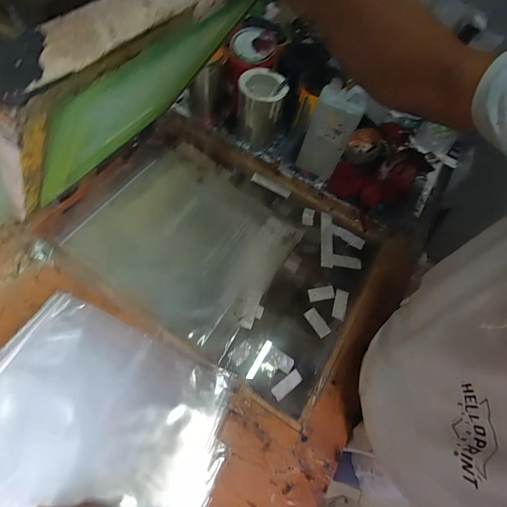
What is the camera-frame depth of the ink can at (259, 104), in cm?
75.6
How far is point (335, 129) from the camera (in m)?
0.662
